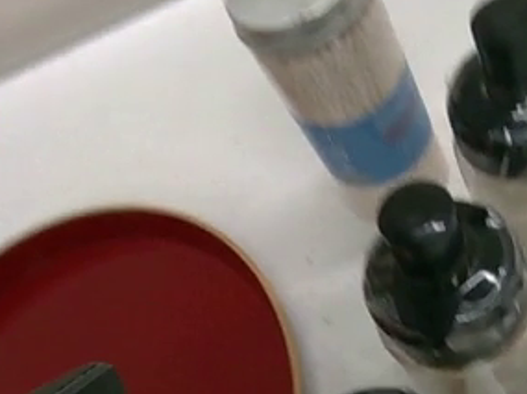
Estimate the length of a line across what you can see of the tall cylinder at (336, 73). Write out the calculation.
True size: about 5.4 cm
Edges: (284, 100), (398, 43)
Size in pixels = sqrt((398 - 284)^2 + (100 - 43)^2) = 127 px
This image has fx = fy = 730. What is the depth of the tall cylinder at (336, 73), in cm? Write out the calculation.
Depth = focal length * true size / size in pixels = 730 * 5.4 / 127 = 31.0 cm
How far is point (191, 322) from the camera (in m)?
0.412
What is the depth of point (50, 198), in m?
0.507
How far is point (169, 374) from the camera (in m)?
0.402
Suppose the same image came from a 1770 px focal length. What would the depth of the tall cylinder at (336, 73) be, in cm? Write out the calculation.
Depth = focal length * true size / size in pixels = 1770 * 5.4 / 127 = 75.3 cm
